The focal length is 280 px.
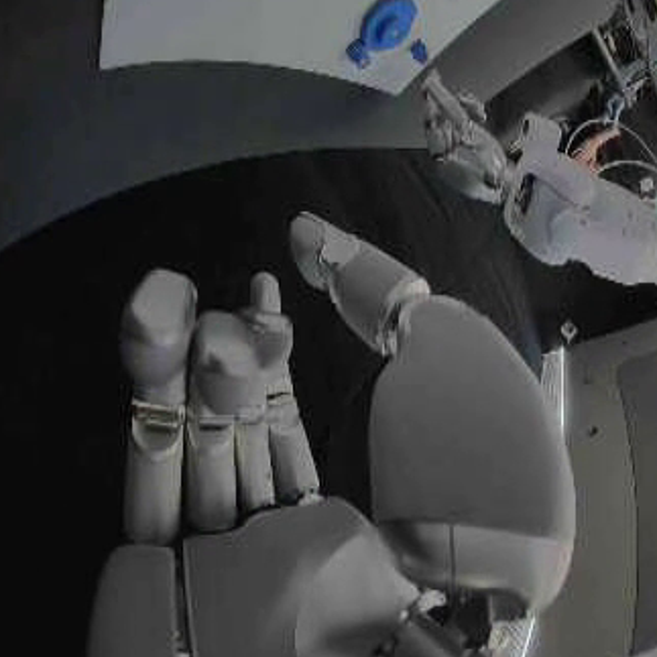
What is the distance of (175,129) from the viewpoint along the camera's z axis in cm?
20.3

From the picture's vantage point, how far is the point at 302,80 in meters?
0.246

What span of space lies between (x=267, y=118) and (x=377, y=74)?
0.150 metres

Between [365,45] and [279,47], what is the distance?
89mm

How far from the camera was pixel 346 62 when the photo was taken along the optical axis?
9.73 inches

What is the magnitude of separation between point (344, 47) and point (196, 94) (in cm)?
15.0

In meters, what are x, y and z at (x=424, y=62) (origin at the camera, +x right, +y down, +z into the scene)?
(0.117, -0.261, 0.265)

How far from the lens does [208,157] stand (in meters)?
0.271

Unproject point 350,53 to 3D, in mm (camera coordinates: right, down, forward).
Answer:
(24, -224, 227)

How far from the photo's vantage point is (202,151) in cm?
25.5

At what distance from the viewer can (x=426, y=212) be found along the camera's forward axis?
1.587 m

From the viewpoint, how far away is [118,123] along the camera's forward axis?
0.153m

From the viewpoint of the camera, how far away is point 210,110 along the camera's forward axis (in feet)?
0.696

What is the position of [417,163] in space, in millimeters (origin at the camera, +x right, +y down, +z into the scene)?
(588, -868, 1633)

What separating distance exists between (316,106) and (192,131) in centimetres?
16.1

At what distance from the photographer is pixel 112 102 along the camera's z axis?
0.134 m
